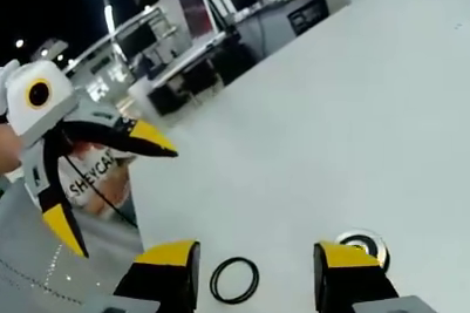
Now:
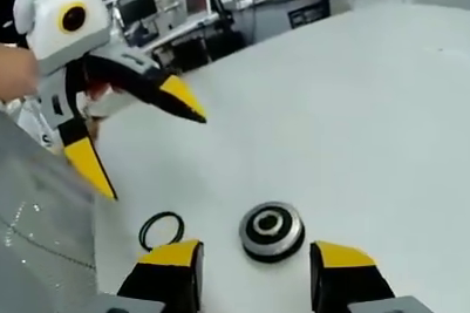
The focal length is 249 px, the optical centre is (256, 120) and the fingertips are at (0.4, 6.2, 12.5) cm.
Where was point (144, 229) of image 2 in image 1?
[215, 276]
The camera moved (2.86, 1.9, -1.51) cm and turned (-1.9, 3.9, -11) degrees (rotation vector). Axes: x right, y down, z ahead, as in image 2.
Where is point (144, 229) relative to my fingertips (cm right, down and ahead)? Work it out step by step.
In image 1: (215, 276)
Lens distortion: too large to triangulate
Depth by eye: about 19.4 cm
Right of the camera: about -10.1 cm
Down from the camera: about 9.9 cm
From the fingertips = (right, down, depth) - fingertips = (-10.1, 9.9, 19.4) - (0.4, 6.2, 12.5) = (-10.5, 3.7, 6.9) cm
Between the fingers? no
